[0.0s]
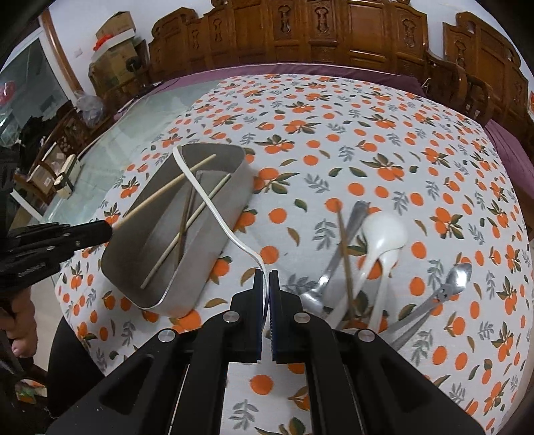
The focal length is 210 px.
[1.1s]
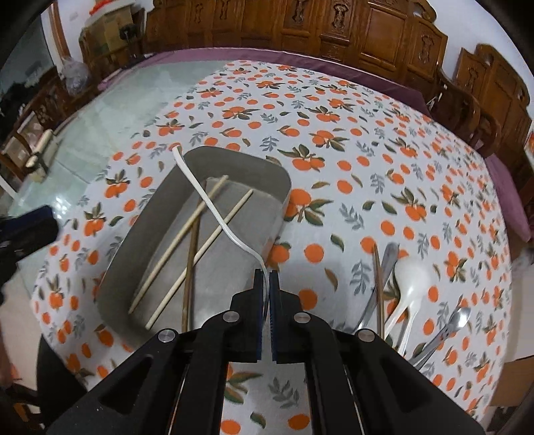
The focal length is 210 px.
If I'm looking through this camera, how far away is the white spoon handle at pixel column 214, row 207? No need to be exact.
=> ~222 mm
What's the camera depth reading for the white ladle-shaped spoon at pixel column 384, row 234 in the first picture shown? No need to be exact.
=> ~180 mm
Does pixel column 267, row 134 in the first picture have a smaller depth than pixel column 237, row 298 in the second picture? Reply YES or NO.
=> NO
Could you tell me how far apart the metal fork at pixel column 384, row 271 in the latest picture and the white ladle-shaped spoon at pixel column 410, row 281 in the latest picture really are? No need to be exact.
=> ~35 mm
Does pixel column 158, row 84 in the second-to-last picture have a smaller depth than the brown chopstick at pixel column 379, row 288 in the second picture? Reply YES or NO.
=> NO
